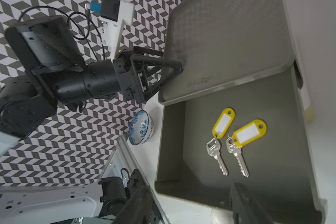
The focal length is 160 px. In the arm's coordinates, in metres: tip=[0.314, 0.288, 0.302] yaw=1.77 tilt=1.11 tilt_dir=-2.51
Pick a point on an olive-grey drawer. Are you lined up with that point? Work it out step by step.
Olive-grey drawer: pixel (275, 147)
Spot straight below the gripper: (255, 187)
Offset right in the picture ≈ 0.031 m
Offset up in the picture ≈ 0.040 m
Picture right, in the arm's axes = (cos(yaw), sin(yaw)) = (cos(1.77), sin(1.77)) = (-0.198, 0.980)
Picture up, in the arm's axes = (-sin(yaw), cos(yaw)) = (-0.980, -0.198)
Move = offset right × picture right + offset up × picture up = 0.031 × (-0.198, 0.980) + 0.040 × (-0.980, -0.198) = (-0.045, 0.022) m
Goal = tip + move = (0.314, 0.288) + (-0.045, 0.022) = (0.269, 0.310) m
Length of the move = √((-0.045)² + 0.022²) = 0.050 m
Lined up (within 0.02 m)? 0.050 ≥ 0.02, so no
